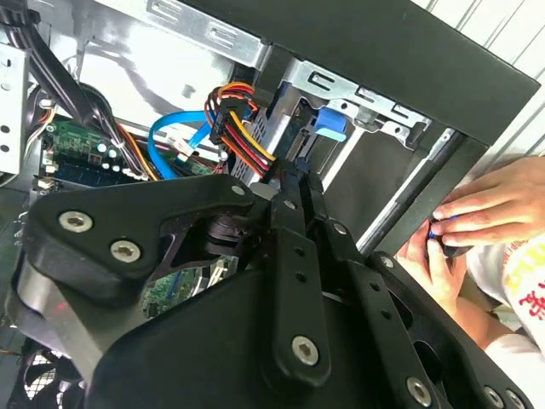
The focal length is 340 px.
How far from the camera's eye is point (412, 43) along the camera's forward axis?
0.142 m

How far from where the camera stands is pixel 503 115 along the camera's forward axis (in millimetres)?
170

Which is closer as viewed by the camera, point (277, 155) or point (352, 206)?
point (277, 155)

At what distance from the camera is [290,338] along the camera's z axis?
0.063 metres

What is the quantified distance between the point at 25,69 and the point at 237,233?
112 mm

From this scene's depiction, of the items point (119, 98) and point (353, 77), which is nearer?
point (353, 77)

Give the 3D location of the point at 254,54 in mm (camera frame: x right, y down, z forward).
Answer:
(-7, -61, 138)

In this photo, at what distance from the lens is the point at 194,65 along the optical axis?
11.63 inches

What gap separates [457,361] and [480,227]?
37.0 cm

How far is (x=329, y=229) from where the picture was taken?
0.412 ft

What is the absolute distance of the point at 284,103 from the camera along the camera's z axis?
0.190 meters

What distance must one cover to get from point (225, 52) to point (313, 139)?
0.069m

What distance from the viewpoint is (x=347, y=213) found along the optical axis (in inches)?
10.50

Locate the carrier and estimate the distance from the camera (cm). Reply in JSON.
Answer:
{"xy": [330, 123], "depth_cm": 17.5}

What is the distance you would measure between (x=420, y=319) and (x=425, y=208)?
0.116 meters

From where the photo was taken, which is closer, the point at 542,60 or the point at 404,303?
the point at 404,303

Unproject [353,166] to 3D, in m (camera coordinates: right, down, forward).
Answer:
(0.068, -0.030, 0.279)

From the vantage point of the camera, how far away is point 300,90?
18.0cm
